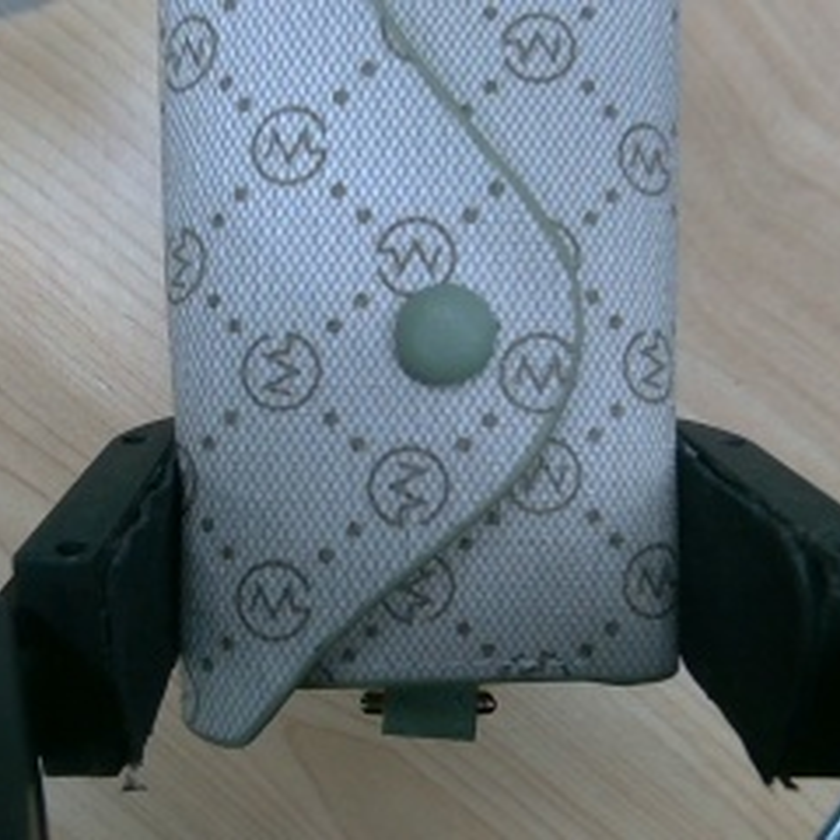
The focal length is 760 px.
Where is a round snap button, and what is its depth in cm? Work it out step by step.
Location: (425, 330)
Edges: (393, 336), (495, 336)
Size in pixels = 495 − 393 = 102 px
Actual size ≈ 1.1 cm
Distance from the camera = focal length × actual size / size in pixels = 760 × 1.1 / 102 = 8.2 cm
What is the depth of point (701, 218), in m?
0.18
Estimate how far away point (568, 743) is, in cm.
17.5
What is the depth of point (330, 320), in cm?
8.1
